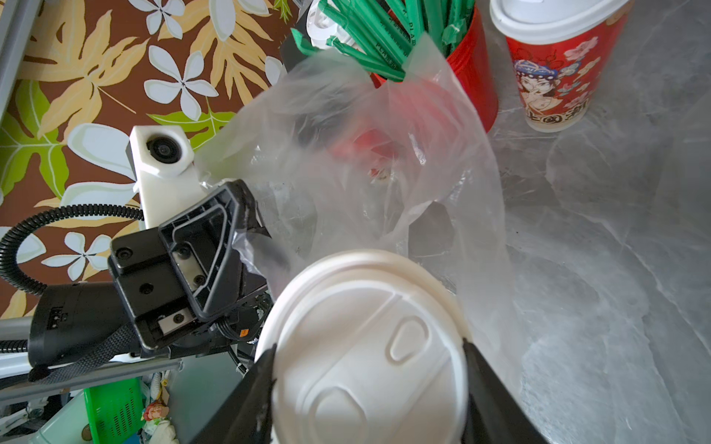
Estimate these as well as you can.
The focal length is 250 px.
### Tell me how far into the scene point (x=567, y=291) sits, measured from the camera. Give it in cm. A rough figure will do. Just the number.
26

### I need to know: is point (x=102, y=219) nearer the camera than point (x=546, y=86) is? (Y/N)
N

### camera to point (x=602, y=236) distance pls
Give it in cm. A rough figure will do. Just the number.
25

### the depth at point (x=546, y=38)? Give it in cm. A rough figure will do. Just the number.
17

### In terms of distance to the camera, which is greater: point (x=186, y=311) or point (x=489, y=121)?
point (x=489, y=121)

